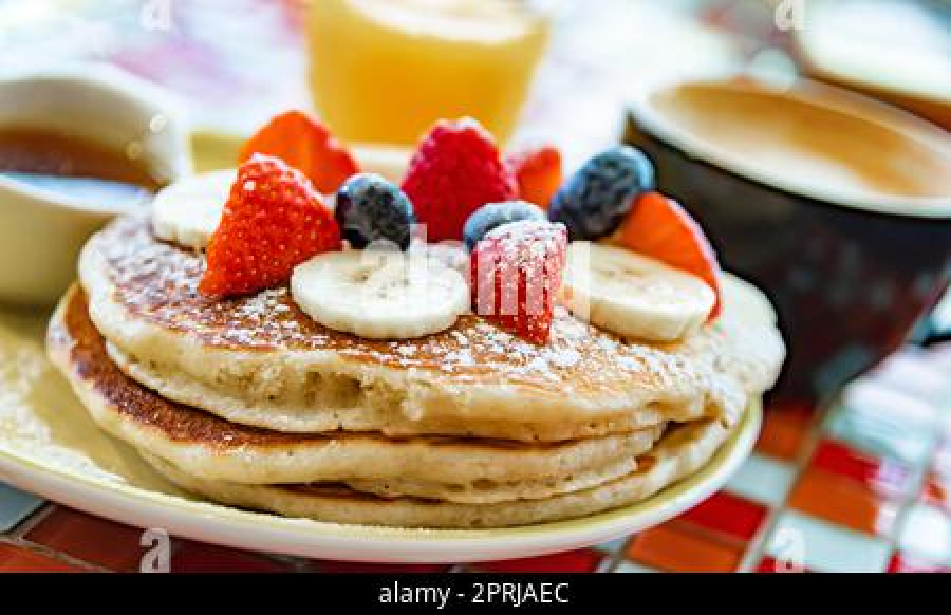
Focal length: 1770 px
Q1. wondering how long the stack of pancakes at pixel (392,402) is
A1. 11.7 centimetres

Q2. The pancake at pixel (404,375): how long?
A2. 11.5 centimetres

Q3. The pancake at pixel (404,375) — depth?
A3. 29.7 centimetres

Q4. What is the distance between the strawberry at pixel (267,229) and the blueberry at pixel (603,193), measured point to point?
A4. 7.2 centimetres

